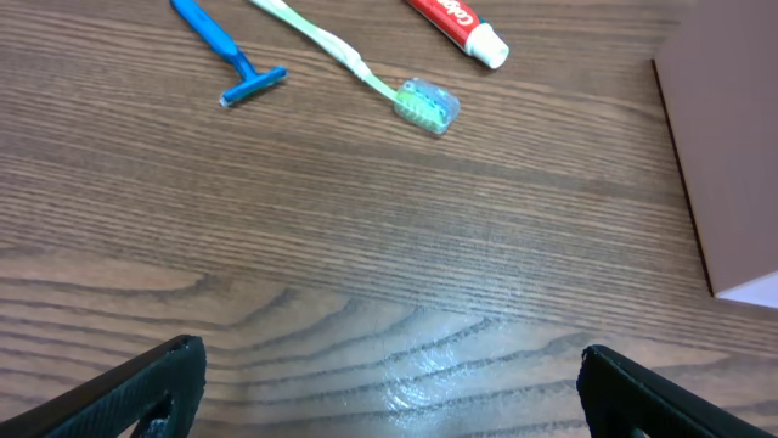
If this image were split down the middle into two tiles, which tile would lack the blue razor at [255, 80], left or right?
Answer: right
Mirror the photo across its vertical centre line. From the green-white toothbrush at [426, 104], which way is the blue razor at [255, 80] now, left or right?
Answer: right
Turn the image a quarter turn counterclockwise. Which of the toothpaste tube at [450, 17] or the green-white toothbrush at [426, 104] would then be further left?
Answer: the toothpaste tube
